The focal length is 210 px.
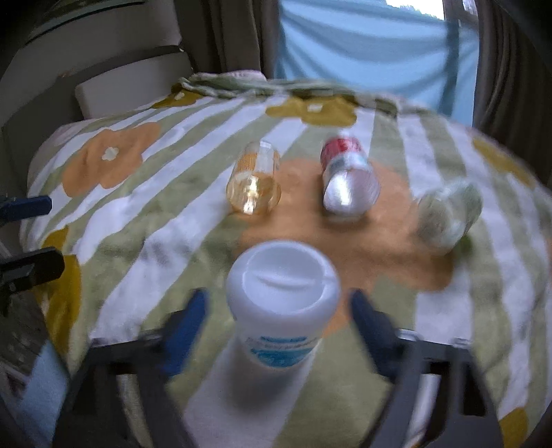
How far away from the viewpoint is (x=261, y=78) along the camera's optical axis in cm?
66.2

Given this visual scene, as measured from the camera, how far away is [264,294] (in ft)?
0.312

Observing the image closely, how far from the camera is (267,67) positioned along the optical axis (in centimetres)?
82.9

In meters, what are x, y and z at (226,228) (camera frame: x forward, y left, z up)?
(0.221, 0.053, 0.006)

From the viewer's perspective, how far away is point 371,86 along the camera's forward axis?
781 mm

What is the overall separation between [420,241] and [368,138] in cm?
27.3

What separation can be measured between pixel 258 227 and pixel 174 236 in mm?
95

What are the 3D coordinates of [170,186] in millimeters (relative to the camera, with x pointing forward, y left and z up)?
(292, 162, 75)

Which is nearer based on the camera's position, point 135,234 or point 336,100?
point 135,234

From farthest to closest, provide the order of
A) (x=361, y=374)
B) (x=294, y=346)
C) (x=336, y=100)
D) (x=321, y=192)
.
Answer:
1. (x=336, y=100)
2. (x=321, y=192)
3. (x=361, y=374)
4. (x=294, y=346)

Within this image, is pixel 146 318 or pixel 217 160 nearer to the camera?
pixel 146 318

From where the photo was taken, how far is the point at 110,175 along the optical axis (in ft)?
1.105

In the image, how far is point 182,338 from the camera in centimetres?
8.0

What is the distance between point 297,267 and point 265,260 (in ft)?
0.057

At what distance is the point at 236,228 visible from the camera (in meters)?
0.221

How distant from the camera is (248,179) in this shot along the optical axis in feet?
0.713

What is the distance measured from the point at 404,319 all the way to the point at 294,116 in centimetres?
47.5

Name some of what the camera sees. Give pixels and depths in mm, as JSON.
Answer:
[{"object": "white cup", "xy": [283, 303], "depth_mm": 91}]
